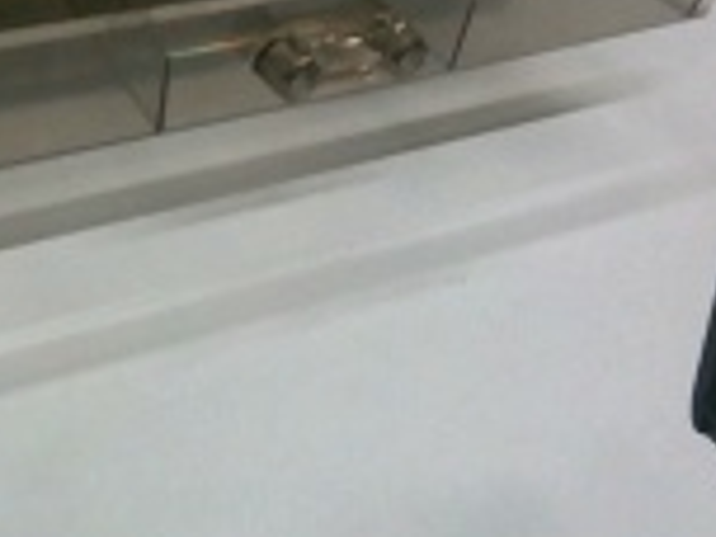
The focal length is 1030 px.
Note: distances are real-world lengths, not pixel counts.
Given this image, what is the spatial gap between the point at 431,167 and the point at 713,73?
0.108 m

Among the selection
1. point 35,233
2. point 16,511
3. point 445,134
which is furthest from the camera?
point 445,134

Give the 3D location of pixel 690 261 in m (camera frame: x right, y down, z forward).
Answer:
(0.073, -0.002, 0.258)

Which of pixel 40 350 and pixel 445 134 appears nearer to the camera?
pixel 40 350

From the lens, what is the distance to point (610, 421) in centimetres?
21.6

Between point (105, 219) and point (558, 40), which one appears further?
point (558, 40)

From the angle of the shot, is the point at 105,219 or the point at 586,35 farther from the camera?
the point at 586,35

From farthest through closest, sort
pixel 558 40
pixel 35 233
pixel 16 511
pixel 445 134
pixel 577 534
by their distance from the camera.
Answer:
pixel 445 134 > pixel 558 40 > pixel 35 233 > pixel 577 534 > pixel 16 511

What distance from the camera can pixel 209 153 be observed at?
0.840 ft

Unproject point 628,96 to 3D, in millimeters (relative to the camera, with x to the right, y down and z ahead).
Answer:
(73, -49, 309)

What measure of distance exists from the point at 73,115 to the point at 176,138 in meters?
0.071

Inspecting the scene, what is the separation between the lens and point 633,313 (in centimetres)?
24.0

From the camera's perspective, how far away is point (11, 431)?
18.3cm

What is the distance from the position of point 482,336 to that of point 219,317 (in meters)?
0.055

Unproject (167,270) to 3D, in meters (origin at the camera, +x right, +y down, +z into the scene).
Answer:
(-0.042, 0.001, 0.222)

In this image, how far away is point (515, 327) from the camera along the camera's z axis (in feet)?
0.754

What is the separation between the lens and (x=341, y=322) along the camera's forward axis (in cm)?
22.1

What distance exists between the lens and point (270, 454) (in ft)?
0.631

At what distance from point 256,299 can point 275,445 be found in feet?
0.124

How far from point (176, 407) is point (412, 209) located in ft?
0.278

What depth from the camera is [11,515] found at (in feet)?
0.560

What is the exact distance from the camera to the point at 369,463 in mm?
196

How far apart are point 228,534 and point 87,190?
0.314ft
